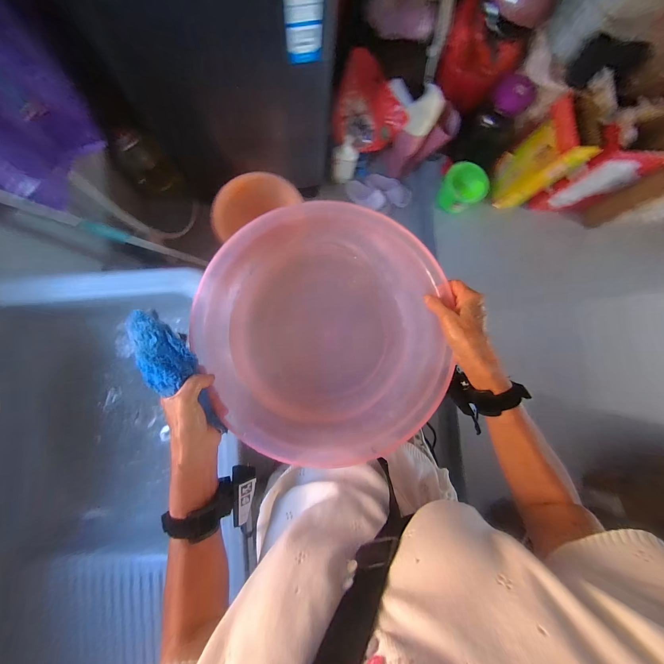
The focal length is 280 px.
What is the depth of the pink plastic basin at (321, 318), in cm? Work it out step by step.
Opposite edges: (321, 200), (321, 468)
True size ≈ 41.5 cm
Size in pixels = 468 - 200 = 268 px
Depth = focal length * true size / size in pixels = 280 * 41.5 / 268 = 43.4 cm
